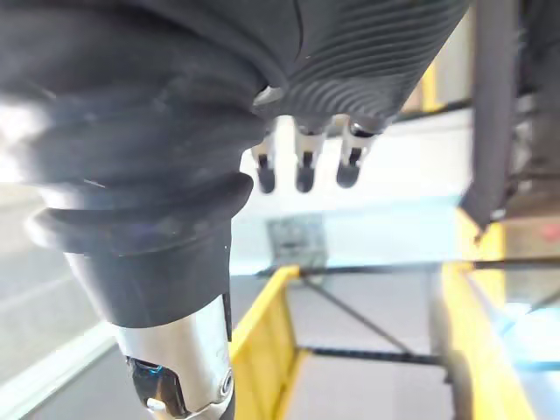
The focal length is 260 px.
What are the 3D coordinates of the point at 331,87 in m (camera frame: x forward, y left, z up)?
(0.087, -0.019, 0.044)

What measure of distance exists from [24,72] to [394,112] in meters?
0.113

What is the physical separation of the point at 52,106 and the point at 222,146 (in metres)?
0.032

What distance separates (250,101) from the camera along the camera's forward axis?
6.6cm

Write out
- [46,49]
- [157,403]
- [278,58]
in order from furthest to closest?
1. [157,403]
2. [278,58]
3. [46,49]

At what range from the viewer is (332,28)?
0.062 meters

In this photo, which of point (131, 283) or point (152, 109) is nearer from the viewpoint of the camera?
point (152, 109)

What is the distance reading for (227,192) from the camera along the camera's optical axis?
71 millimetres

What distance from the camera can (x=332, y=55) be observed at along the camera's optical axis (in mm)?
72

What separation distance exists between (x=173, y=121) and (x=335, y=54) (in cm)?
4.8

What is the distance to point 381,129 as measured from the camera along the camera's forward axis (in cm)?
12.4

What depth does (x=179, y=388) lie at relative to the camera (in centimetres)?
8.8

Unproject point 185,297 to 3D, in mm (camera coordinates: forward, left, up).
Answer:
(76, 25, -22)

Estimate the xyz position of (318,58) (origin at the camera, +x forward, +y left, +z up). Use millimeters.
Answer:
(72, -12, 45)

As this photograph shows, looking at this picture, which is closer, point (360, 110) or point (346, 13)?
point (346, 13)

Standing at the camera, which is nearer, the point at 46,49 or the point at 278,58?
the point at 46,49

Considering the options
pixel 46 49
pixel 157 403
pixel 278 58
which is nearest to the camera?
pixel 46 49

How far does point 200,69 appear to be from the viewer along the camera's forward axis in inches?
2.05

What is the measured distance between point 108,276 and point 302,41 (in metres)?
0.077

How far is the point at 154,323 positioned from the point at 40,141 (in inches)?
2.07

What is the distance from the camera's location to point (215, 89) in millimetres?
57

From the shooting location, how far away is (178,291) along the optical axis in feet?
0.243
